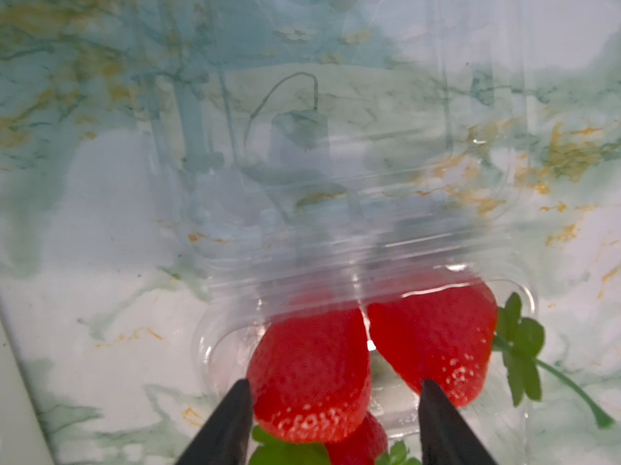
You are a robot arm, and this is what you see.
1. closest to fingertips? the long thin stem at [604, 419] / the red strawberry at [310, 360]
the red strawberry
